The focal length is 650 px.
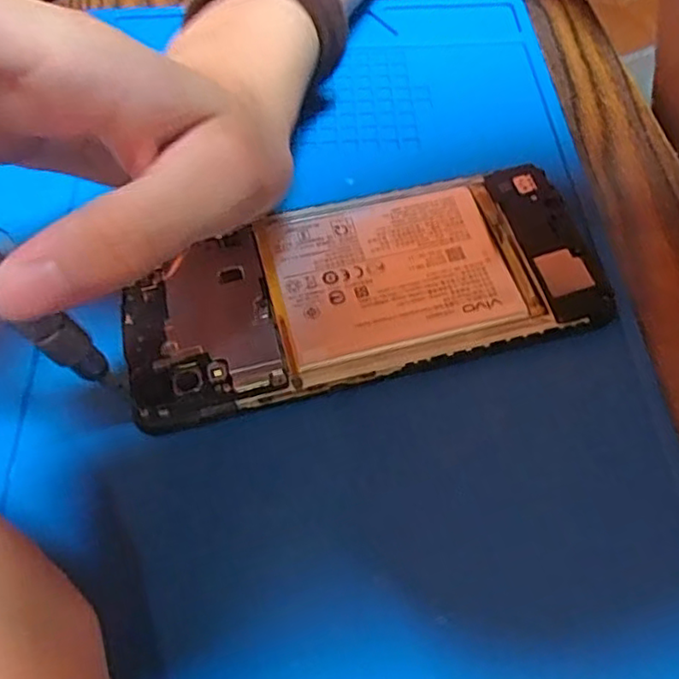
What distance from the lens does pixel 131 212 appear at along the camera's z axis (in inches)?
5.43

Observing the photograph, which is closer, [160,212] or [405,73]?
[160,212]

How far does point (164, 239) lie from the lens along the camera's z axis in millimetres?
142

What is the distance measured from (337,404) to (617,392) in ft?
0.280

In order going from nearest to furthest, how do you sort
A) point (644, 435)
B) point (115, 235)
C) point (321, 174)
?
1. point (115, 235)
2. point (644, 435)
3. point (321, 174)

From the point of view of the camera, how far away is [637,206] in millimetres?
232

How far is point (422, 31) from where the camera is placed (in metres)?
0.294

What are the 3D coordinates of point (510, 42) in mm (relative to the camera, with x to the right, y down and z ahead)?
(76, -131, 284)

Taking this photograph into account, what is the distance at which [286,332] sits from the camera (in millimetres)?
200

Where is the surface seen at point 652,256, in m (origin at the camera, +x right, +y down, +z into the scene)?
(0.109, -0.029, 0.220)

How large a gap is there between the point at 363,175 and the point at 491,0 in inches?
5.07

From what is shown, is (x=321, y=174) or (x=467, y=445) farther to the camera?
(x=321, y=174)

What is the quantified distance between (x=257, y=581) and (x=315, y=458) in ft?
0.120

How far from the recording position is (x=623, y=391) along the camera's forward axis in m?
0.193

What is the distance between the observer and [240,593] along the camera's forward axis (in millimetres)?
170

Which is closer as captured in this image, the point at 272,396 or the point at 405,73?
the point at 272,396

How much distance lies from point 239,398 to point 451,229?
0.298 feet

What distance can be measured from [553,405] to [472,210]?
0.074m

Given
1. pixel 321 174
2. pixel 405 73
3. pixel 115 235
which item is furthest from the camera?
pixel 405 73

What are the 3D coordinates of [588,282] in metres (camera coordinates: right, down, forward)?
(0.080, -0.018, 0.203)

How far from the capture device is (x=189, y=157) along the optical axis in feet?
0.487

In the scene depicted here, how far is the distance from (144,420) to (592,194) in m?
0.171

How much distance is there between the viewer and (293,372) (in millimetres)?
193
